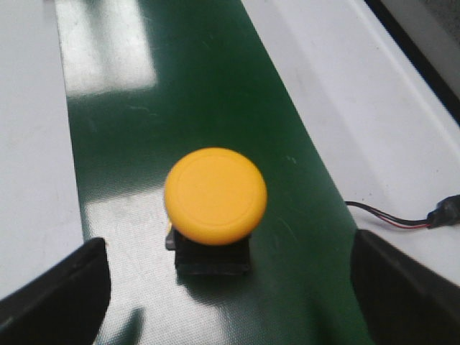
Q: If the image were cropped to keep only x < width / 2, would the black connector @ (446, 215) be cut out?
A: yes
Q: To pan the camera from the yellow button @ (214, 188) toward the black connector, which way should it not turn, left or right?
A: left
